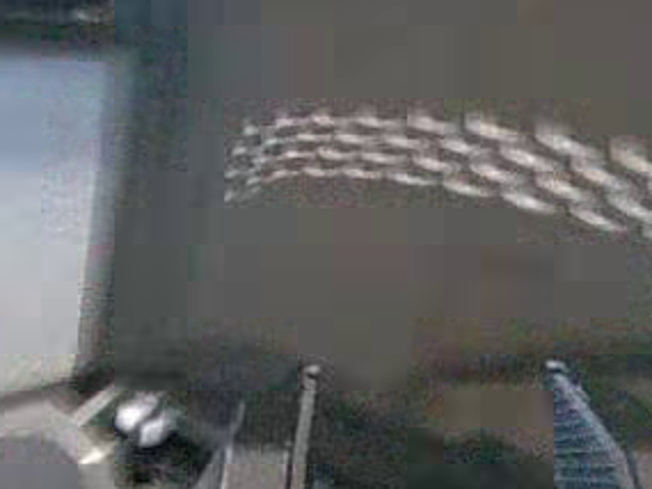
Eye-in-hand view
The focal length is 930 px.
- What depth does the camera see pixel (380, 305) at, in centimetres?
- Around 31.0 centimetres.
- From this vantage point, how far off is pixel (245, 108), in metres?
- That's 0.357 metres.
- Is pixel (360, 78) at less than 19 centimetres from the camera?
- No
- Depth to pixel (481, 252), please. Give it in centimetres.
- The camera is 28.2 centimetres from pixel (481, 252).
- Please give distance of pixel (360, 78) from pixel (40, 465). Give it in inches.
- It comes to 8.2 inches.
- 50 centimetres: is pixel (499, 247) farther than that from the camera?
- No
